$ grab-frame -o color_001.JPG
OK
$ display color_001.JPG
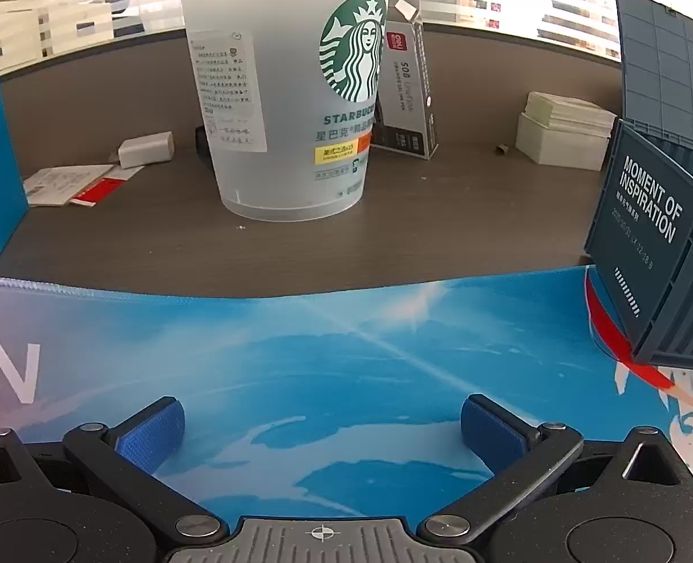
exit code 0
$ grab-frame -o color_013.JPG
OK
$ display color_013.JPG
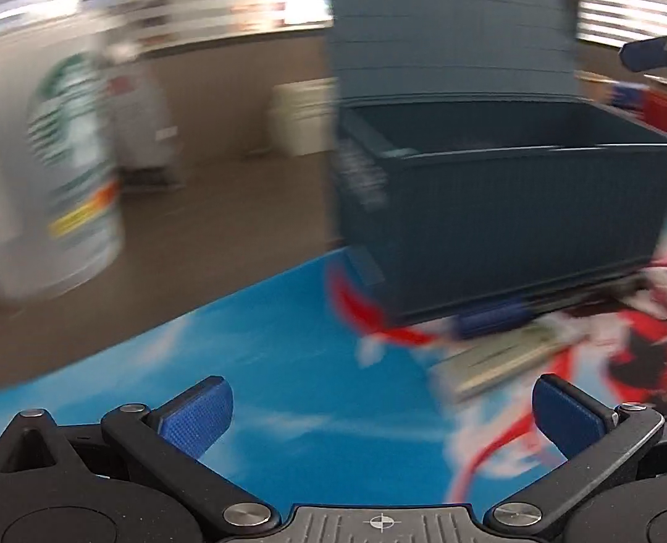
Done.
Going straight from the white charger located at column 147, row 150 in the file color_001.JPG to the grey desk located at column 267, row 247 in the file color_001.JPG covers 217 mm.
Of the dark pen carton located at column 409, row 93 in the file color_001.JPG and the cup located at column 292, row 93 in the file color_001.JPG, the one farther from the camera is the dark pen carton.
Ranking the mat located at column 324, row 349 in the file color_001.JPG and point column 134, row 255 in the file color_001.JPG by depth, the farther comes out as point column 134, row 255 in the file color_001.JPG.
